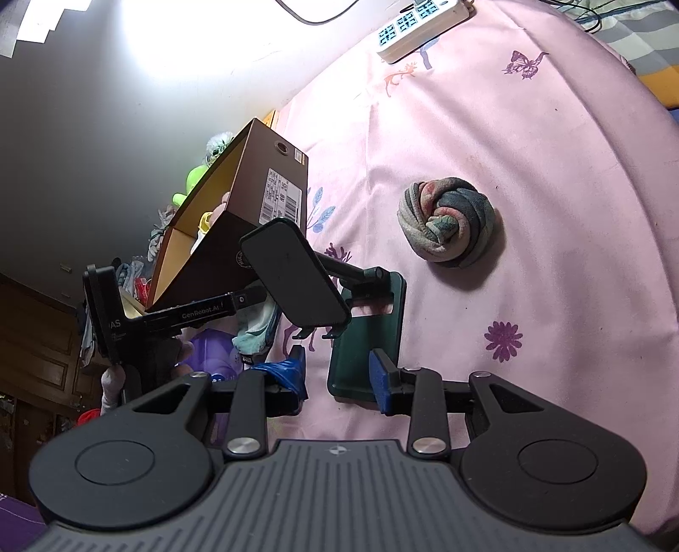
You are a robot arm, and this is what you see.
which is nearer, the spot at column 74, row 242 or the spot at column 385, row 375
the spot at column 385, row 375
Which one is less deep in the scene, the spot at column 471, row 321 or the spot at column 240, row 19?
the spot at column 471, row 321
Ranking the spot at column 399, row 253 and the spot at column 125, row 246 by distance from the camera, which comes out farther?
the spot at column 125, row 246
What's the distance from my viewpoint to the spot at column 154, row 51?
51.7 centimeters
Quick check: how far is the spot at column 471, row 321 from the spot at column 74, row 242?
174.8 centimeters
Next, the distance between the spot at column 385, row 375 and the spot at column 399, row 253.
18.2 centimeters
